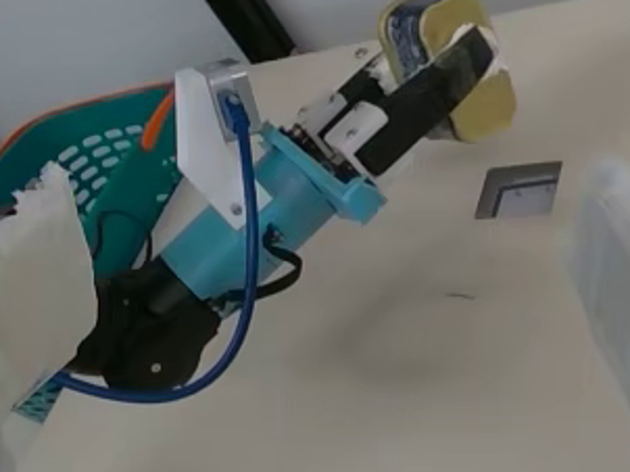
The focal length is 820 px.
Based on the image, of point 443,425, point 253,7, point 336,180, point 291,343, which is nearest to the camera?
point 336,180

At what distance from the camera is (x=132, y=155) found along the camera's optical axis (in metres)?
0.827

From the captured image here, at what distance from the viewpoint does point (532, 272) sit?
556 millimetres

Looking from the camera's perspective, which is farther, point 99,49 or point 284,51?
point 99,49

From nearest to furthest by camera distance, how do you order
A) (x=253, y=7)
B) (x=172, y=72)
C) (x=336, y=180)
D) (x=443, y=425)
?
1. (x=336, y=180)
2. (x=443, y=425)
3. (x=253, y=7)
4. (x=172, y=72)

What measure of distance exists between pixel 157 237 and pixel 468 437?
1.397 feet

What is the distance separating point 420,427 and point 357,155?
0.206 meters

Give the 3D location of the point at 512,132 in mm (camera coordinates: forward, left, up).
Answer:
(652, -159, 83)

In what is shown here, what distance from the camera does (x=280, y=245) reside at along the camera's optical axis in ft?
1.409

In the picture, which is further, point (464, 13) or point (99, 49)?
point (99, 49)

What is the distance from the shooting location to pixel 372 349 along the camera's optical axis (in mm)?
591

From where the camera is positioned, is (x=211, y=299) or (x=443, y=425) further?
(x=443, y=425)

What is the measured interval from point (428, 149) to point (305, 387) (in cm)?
23.0

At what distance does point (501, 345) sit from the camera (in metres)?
0.534

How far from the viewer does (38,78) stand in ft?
4.037

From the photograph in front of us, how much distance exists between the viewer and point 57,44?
1.145 m

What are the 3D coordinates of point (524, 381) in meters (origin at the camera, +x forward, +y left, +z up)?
(0.509, -0.132, -0.091)

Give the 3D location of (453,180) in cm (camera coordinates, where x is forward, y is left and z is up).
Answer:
(65.4, -11.2, 4.5)

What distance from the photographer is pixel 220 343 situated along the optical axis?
0.671 meters

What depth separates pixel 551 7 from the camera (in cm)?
72.9

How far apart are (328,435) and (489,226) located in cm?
19.1

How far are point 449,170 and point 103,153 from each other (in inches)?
21.57

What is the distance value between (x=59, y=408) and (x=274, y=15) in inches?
18.66
